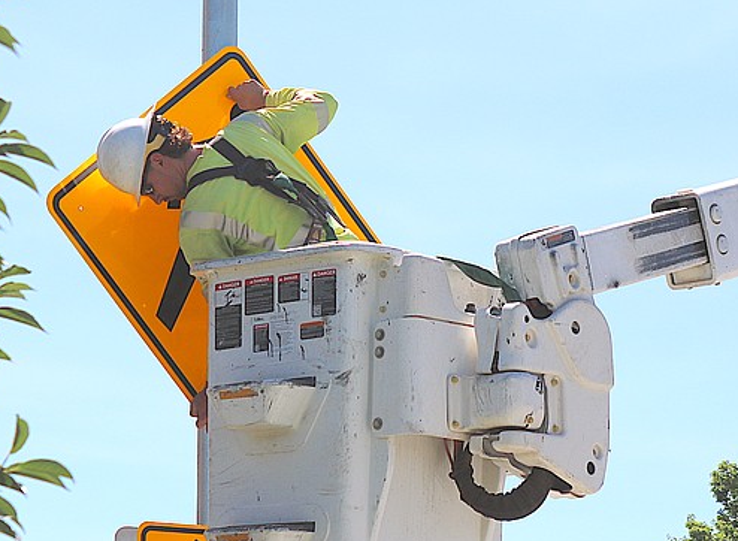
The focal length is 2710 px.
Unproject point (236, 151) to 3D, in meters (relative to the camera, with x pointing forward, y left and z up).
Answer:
(10.80, 0.53, 0.47)

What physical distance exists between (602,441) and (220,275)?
5.28ft

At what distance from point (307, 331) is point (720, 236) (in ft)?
10.6

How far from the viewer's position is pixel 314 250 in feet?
31.3

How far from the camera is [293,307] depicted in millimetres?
9606

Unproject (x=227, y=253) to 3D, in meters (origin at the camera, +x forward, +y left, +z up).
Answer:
(10.48, 0.55, 0.07)

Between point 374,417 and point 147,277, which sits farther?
point 147,277

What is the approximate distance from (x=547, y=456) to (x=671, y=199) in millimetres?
2725

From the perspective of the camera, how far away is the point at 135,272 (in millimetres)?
11083

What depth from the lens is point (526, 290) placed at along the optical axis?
413 inches

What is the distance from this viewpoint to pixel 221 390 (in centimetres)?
965

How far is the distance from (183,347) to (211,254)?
0.64 meters

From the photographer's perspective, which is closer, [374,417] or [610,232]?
[374,417]

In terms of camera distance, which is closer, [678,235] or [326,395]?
[326,395]

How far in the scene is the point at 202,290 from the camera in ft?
35.6

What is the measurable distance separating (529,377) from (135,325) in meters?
2.08

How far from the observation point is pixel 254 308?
978 centimetres

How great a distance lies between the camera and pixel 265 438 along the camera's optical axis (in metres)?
9.59

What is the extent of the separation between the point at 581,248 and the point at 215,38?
2.18 meters

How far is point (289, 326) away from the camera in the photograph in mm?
9612

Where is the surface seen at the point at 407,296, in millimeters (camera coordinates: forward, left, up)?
(9522, -134, -92)
